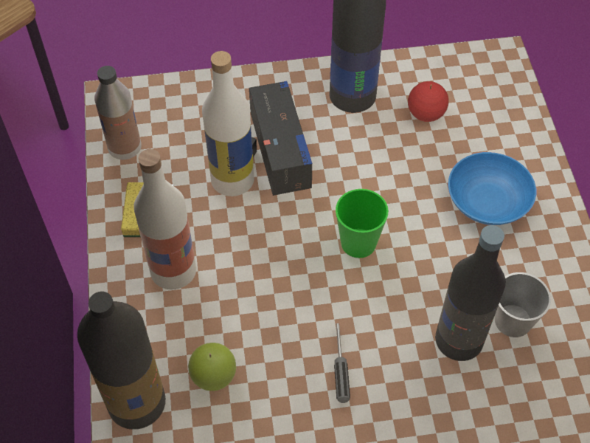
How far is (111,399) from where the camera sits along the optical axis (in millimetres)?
1301

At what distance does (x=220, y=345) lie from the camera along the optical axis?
140.2 cm

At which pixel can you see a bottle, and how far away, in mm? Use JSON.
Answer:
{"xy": [164, 226], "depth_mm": 1368}

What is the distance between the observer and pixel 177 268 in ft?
4.83

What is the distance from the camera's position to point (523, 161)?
1664mm

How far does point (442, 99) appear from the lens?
1.67 metres

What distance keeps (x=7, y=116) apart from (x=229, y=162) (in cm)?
143.5

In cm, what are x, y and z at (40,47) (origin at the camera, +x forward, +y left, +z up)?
(244.7, 66.5, 45.3)

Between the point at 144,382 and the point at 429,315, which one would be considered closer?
the point at 144,382

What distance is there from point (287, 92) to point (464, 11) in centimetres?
151.0

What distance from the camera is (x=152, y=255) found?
4.729 feet

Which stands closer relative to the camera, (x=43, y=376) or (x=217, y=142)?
(x=217, y=142)

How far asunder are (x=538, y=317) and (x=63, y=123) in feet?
5.62

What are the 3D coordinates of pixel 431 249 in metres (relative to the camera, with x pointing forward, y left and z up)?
(1.562, -0.227, -0.046)

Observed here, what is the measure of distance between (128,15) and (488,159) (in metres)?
1.70

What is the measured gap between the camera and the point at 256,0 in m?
3.02

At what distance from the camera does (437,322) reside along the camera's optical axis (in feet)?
4.88
